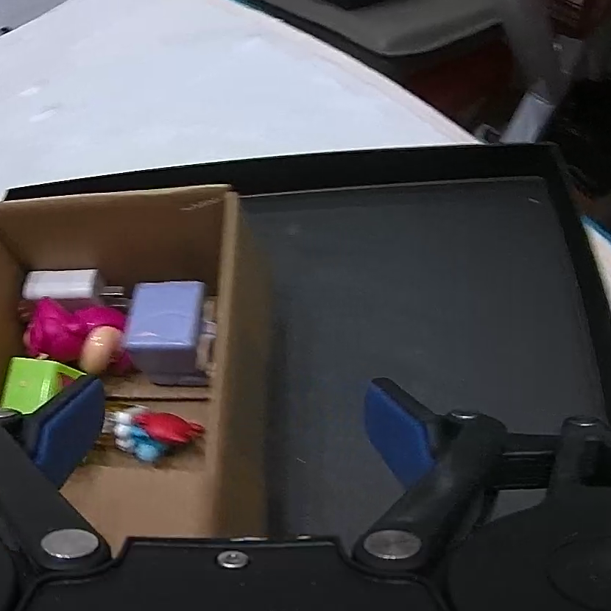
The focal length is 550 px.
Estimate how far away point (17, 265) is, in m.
0.31
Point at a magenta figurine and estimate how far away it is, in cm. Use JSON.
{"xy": [88, 338], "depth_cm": 28.6}
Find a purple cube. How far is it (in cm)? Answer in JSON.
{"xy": [162, 334], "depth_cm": 27.2}
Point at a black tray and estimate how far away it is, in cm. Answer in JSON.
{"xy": [444, 271], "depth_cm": 32.3}
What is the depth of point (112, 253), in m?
0.31
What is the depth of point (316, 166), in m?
0.36
